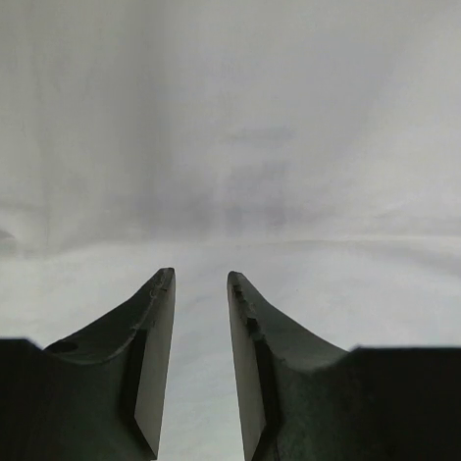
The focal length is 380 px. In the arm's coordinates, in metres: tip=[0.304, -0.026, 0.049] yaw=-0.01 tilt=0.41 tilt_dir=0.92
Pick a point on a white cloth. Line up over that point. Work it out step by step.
White cloth: pixel (314, 142)
Where the gripper would land: (180, 228)
Error right in the image ≈ 0.063 m
Error up in the image ≈ 0.039 m
Image right, in the arm's axes = (cos(yaw), sin(yaw)) = (cos(-0.01), sin(-0.01)) = (1.000, -0.010)
Image up, in the arm's axes = (-sin(yaw), cos(yaw)) = (0.010, 1.000)
Move = error right · image right + error up · image up = 0.063 · (1.000, -0.010) + 0.039 · (0.010, 1.000) = (0.063, 0.038) m
Target = tip + move = (0.304, -0.026) + (0.063, 0.038) = (0.367, 0.012) m
Length of the move = √(0.063² + 0.038²) = 0.074 m
Already lined up (within 0.02 m)? 0.074 ≥ 0.02, so no
